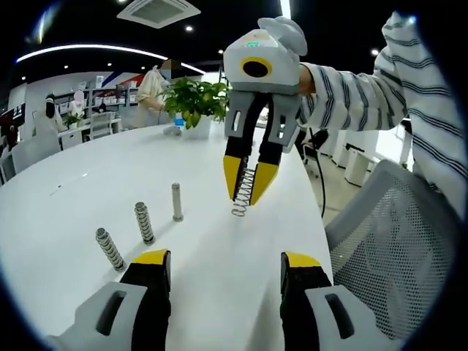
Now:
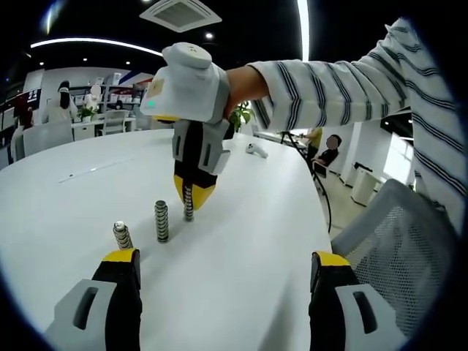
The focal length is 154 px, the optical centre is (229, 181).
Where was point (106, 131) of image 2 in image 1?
[93, 135]
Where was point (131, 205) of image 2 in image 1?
[118, 209]
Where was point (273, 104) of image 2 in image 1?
moved
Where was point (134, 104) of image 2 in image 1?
[119, 105]
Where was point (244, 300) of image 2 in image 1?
[234, 298]
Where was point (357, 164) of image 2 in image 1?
[348, 145]
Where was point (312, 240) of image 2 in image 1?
[305, 228]
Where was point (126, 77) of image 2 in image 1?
[108, 79]
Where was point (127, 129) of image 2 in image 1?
[114, 131]
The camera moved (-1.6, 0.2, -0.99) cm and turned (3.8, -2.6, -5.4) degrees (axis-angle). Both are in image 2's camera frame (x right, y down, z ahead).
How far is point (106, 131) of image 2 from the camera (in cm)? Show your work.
In image 1: (93, 135)
Lens distortion: too large to triangulate
Depth ≈ 208.1 cm
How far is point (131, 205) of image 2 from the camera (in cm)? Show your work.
In image 1: (118, 209)
Lens distortion: too large to triangulate
Depth ≈ 22.9 cm
